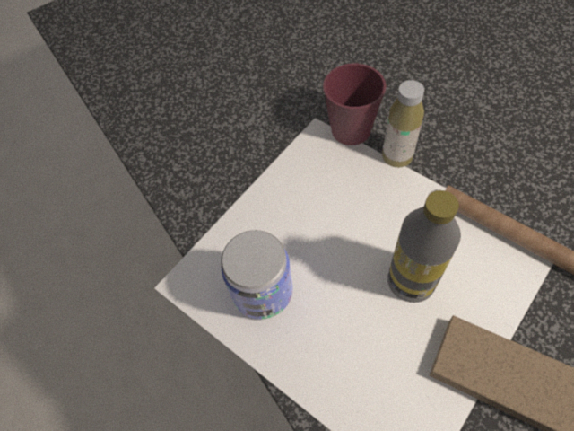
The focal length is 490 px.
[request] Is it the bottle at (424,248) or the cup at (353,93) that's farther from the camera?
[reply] The cup
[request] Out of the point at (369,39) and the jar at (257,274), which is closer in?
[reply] The jar at (257,274)
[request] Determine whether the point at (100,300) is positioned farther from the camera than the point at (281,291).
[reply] Yes
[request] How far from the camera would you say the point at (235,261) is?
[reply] 53.1cm
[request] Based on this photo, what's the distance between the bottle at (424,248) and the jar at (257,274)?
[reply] 17.4cm
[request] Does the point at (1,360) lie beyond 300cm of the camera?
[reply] No
